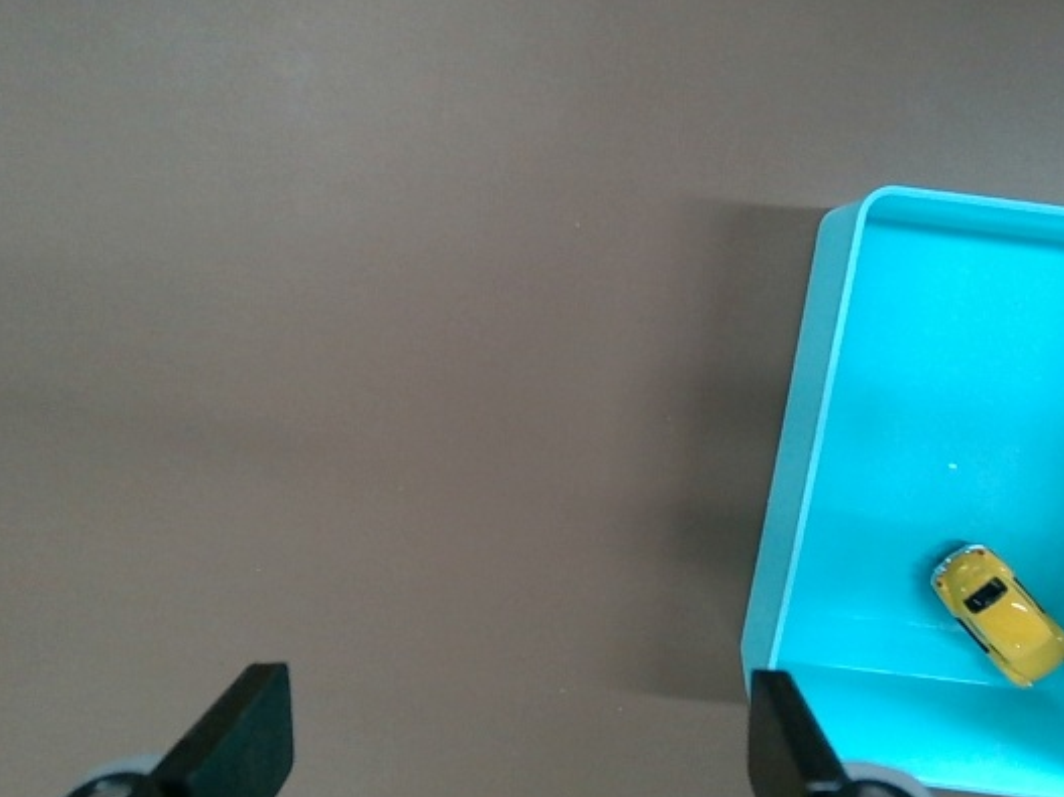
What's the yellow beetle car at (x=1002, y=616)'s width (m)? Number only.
0.043
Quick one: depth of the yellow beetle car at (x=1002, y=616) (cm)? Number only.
47.7
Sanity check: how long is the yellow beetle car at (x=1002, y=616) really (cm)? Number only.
9.5
